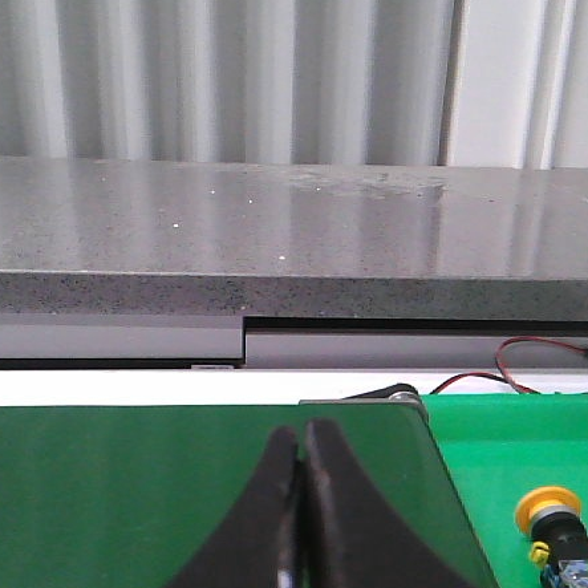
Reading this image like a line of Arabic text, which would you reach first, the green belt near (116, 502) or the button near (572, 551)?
the button
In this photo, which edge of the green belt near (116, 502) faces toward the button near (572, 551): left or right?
right
